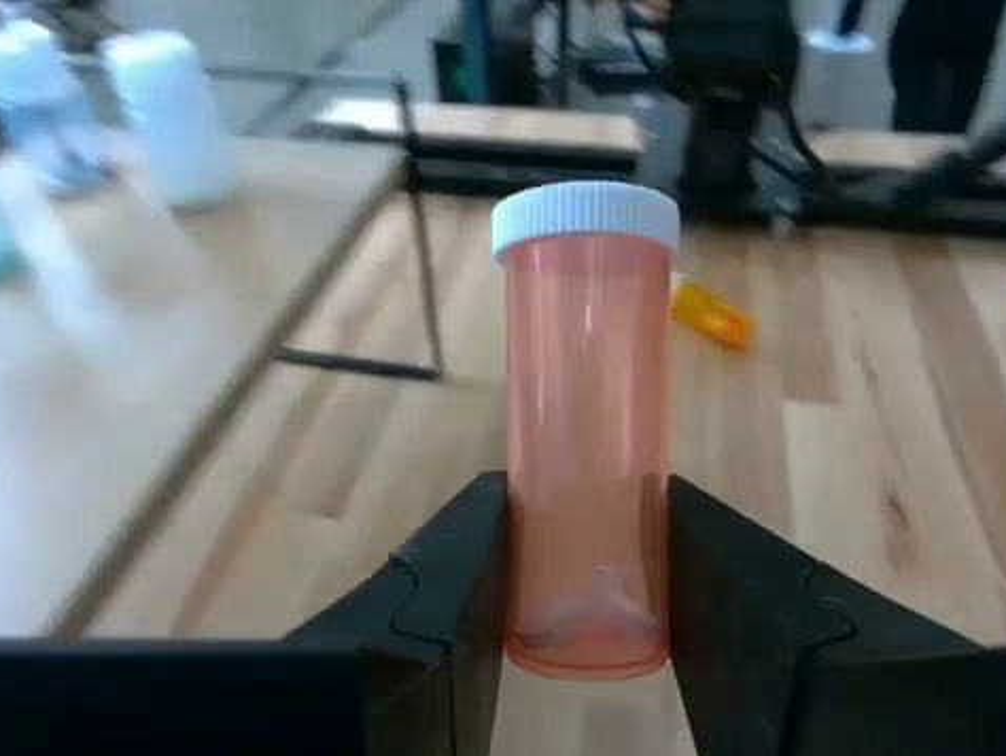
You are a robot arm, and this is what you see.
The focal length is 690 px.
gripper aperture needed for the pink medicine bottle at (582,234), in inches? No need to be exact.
1 inch.
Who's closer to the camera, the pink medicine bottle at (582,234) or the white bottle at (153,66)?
The pink medicine bottle.
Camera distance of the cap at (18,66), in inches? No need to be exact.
11 inches.
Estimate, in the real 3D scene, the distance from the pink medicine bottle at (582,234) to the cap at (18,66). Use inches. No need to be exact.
12 inches.
